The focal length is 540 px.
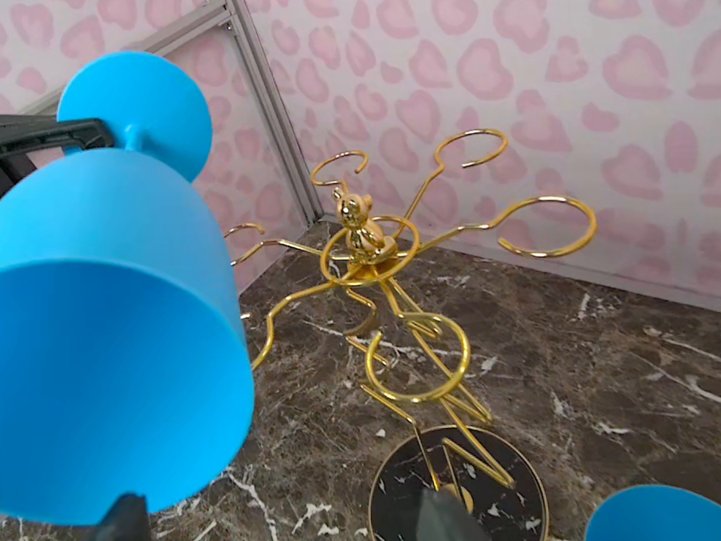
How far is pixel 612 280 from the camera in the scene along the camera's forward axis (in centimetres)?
69.2

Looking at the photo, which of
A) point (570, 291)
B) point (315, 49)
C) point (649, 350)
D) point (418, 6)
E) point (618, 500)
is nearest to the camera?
point (618, 500)

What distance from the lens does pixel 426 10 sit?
2.119 feet

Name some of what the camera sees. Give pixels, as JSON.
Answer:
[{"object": "gold wire rack", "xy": [374, 264]}]

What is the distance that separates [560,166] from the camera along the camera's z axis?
0.672 metres

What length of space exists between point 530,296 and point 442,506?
0.644 meters

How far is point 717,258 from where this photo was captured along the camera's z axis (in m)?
0.628

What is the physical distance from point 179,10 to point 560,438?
734mm

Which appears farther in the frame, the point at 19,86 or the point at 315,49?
the point at 315,49

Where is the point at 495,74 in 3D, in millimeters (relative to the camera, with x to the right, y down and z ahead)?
(155, -218, 648)

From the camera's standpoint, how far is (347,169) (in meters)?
0.919

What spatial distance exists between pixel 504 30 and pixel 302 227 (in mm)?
556

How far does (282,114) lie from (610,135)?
525mm

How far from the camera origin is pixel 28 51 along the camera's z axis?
63.2 cm

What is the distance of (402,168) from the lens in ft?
2.745

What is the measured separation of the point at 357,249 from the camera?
352 millimetres

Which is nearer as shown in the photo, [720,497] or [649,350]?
[720,497]

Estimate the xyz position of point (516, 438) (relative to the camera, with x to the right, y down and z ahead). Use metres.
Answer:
(0.146, 0.151, 0.573)
